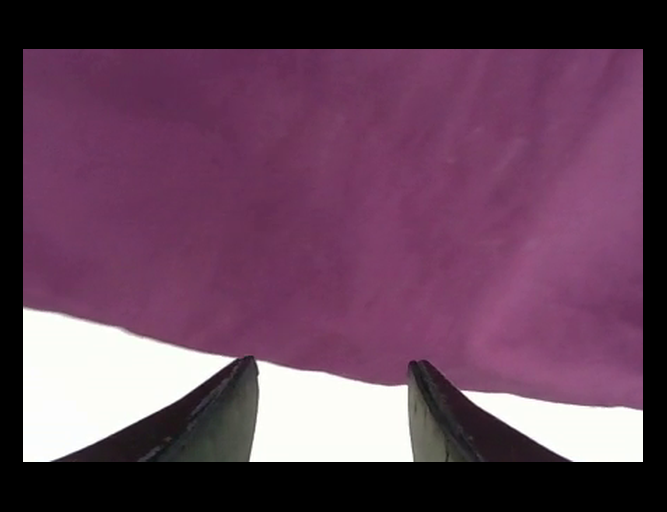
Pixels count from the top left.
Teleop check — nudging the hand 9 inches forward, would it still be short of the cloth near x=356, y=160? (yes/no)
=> No.
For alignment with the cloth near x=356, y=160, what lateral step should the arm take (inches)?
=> From here, 0.2 inches right.
